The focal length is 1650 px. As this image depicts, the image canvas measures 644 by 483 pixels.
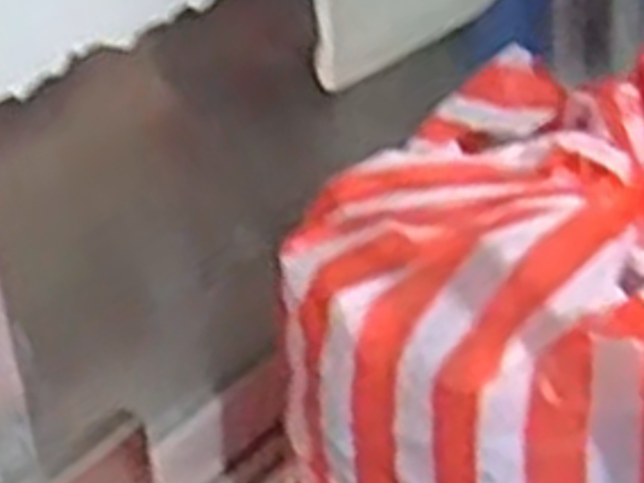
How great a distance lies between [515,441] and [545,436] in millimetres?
16

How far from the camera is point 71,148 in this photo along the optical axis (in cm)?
98.5

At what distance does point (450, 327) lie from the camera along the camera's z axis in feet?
2.839

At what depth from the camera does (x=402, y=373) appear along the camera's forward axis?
87.2 centimetres

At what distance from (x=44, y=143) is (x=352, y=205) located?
0.183 meters

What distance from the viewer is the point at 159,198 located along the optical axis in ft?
3.331

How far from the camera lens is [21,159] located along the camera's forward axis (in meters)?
0.985

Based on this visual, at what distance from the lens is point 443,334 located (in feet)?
2.834

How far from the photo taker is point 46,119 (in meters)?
0.973

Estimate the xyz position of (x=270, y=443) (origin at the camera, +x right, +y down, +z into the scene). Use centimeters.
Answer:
(-3.3, 13.3, 108.8)

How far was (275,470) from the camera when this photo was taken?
3.572 feet

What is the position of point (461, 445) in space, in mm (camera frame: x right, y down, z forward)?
(73, 107, 858)

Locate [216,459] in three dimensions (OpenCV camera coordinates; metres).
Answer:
(-0.069, 0.144, 1.095)

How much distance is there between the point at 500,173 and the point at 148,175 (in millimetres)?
213

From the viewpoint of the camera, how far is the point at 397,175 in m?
1.014

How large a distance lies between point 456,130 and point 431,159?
0.086 metres

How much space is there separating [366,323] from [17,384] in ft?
0.636

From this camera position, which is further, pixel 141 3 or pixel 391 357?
pixel 141 3

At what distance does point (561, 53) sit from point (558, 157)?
1.913 ft

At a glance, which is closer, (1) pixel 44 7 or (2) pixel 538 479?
(2) pixel 538 479
